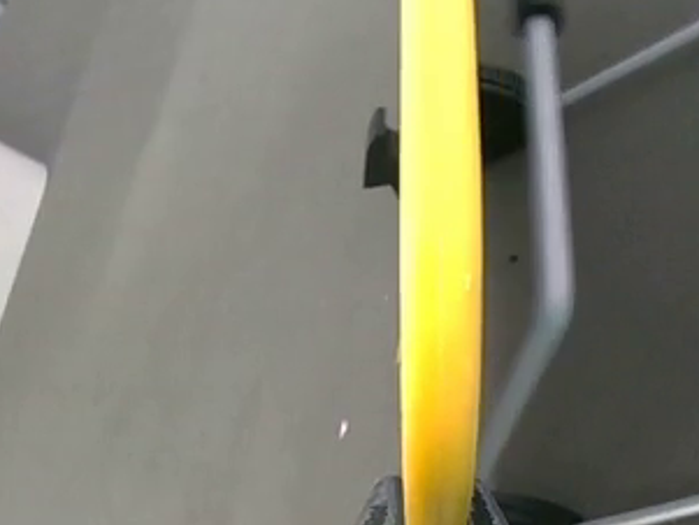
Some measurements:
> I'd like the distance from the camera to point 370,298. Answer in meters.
Approx. 0.354 m
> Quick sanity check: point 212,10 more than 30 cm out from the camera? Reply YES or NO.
YES
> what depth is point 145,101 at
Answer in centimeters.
Approx. 58.4 cm
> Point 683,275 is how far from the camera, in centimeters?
Approx. 25.8 cm
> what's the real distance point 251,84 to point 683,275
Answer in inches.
Approx. 11.6 in
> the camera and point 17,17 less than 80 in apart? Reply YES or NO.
YES
